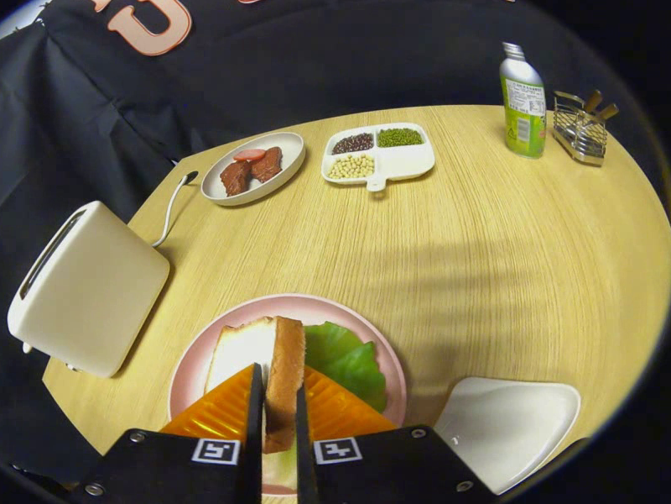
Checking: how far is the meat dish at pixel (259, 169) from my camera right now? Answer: approximately 0.433 m
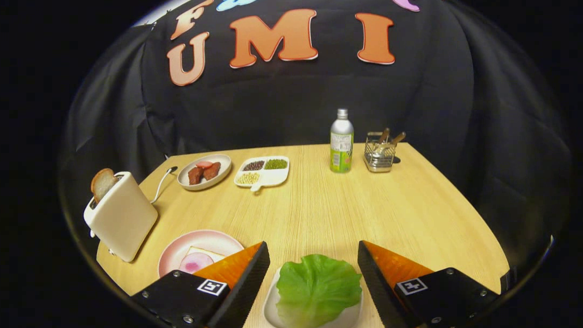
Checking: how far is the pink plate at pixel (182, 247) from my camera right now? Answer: approximately 0.259 m
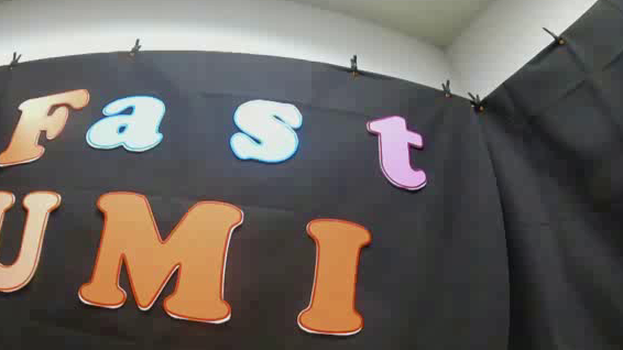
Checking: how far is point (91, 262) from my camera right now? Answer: approximately 0.718 m
